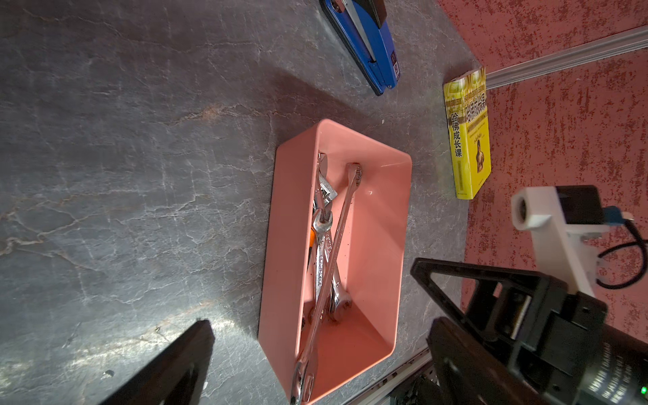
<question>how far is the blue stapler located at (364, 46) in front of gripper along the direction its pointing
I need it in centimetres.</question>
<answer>32.3</answer>
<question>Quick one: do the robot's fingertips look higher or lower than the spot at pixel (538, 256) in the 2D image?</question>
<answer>lower</answer>
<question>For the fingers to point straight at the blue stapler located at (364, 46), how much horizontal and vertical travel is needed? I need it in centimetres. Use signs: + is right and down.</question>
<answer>6.2, -12.6</answer>
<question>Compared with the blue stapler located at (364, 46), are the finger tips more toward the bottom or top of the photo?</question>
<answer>bottom</answer>
